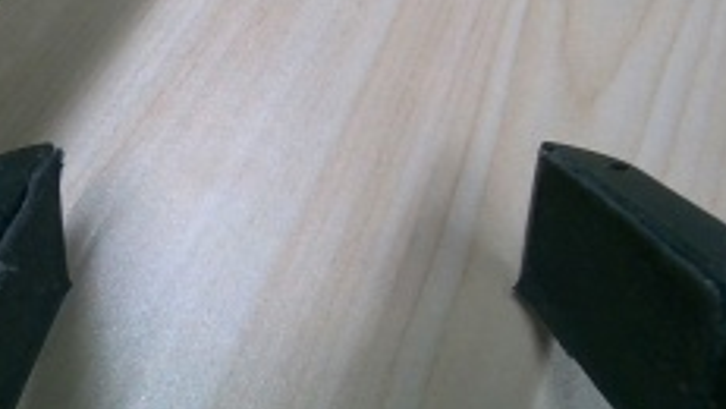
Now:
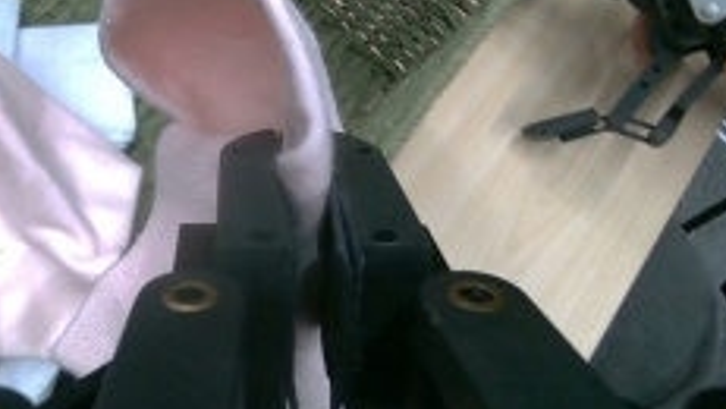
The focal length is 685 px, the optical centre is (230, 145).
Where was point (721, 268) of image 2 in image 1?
out of view
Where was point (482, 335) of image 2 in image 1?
on the gripper
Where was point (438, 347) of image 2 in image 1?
on the gripper
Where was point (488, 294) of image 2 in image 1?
on the gripper
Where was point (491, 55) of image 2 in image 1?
out of view
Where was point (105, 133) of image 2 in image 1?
out of view
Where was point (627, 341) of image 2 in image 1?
out of view
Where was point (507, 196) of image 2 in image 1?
out of view
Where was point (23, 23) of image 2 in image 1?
out of view
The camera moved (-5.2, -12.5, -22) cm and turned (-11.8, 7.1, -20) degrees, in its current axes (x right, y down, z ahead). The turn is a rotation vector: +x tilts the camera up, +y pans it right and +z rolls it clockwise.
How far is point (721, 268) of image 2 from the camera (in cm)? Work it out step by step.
In image 1: out of view, so can't triangulate
Estimated depth: about 120.4 cm
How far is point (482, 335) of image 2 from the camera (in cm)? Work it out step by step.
In image 1: it moves with the camera, so can't triangulate
Estimated depth: about 6.5 cm
